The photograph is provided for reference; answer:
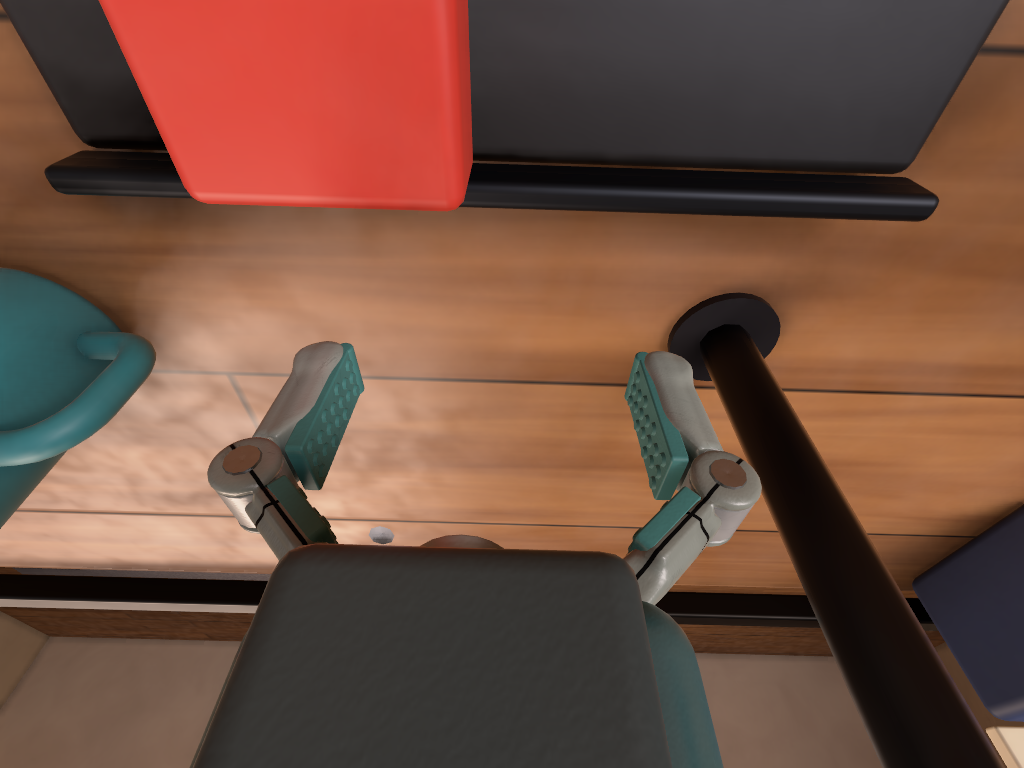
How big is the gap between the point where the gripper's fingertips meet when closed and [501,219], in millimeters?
67

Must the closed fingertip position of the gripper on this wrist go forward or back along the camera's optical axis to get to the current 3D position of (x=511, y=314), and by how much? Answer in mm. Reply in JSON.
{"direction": "forward", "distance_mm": 68}

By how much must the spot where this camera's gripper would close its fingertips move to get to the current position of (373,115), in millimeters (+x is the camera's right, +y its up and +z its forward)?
(-21, 46, -35)

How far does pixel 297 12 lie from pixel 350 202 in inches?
1.24

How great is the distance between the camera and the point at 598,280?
177 mm

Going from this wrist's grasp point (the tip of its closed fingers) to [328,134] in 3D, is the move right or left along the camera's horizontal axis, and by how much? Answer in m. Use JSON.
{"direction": "left", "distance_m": 0.031}

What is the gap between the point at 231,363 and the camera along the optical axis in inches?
8.24

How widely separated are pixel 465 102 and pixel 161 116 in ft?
0.19

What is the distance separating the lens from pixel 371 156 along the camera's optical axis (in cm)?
9.0

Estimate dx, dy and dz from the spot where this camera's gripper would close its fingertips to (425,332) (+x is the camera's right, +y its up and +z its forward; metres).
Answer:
(-0.032, 0.018, 0.075)

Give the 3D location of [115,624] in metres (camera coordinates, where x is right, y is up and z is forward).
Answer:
(-2.756, -1.671, 3.180)

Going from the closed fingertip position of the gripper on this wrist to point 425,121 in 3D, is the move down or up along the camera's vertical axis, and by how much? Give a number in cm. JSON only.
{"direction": "up", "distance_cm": 4.5}

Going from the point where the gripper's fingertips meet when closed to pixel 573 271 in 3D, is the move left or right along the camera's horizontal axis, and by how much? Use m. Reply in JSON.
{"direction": "right", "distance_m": 0.028}

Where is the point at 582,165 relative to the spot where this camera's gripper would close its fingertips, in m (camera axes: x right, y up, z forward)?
(0.027, 0.066, 0.028)

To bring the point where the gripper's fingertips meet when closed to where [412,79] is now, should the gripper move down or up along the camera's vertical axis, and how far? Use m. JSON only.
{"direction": "up", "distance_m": 0.050}

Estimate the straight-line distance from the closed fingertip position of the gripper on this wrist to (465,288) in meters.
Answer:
0.07

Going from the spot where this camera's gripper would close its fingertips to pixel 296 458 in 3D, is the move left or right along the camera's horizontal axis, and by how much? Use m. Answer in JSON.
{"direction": "left", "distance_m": 0.039}

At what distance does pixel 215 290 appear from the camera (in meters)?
0.18

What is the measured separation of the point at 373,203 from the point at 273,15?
0.108 feet

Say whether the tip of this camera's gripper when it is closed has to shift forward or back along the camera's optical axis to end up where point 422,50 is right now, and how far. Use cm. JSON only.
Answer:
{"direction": "back", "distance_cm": 4.2}
